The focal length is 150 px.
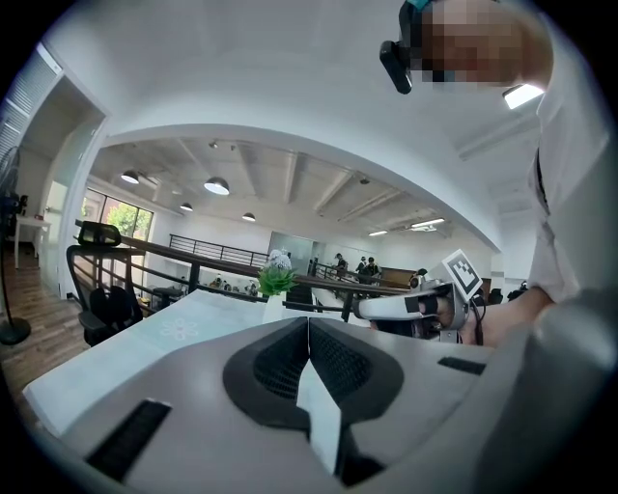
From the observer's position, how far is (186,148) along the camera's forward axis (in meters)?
2.665

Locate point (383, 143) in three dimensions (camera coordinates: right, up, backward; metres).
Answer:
(0.827, 1.132, -1.301)

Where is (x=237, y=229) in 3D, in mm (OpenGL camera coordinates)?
(-2950, 705, -5664)

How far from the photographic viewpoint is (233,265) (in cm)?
101.7

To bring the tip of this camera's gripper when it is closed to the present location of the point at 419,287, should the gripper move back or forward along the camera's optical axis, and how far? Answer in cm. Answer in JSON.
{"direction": "forward", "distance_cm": 8.9}

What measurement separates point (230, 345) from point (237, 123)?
160.0 centimetres

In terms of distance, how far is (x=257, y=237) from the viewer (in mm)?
5863

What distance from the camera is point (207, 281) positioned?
456.6 centimetres

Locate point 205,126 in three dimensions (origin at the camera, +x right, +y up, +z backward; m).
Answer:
(-0.983, 1.140, -0.980)

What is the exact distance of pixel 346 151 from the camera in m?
1.212

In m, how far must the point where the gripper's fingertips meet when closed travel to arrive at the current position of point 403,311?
0.119

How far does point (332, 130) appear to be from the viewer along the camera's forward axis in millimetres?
1181

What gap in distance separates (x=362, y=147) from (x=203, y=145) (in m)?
3.876

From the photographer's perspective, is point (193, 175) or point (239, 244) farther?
point (239, 244)

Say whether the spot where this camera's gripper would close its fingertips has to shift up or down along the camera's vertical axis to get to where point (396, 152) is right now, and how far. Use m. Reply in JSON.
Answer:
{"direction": "up", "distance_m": 1.108}

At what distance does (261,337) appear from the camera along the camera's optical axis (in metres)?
0.077

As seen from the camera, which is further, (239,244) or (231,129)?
(239,244)

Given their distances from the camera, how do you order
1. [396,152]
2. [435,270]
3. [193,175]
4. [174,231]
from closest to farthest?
1. [435,270]
2. [396,152]
3. [193,175]
4. [174,231]

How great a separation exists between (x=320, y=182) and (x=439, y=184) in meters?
3.514

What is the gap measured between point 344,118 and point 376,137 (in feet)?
1.308

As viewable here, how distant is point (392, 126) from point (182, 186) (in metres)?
6.287

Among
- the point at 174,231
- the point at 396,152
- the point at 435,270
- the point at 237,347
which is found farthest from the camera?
the point at 174,231

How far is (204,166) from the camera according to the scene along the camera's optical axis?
353.9 cm

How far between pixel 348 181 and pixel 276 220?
319.8 centimetres

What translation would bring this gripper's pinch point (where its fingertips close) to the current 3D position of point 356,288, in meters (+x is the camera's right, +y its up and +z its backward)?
(0.412, -0.320, -1.096)

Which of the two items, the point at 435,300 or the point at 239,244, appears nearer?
the point at 435,300

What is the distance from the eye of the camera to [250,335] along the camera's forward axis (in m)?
0.078
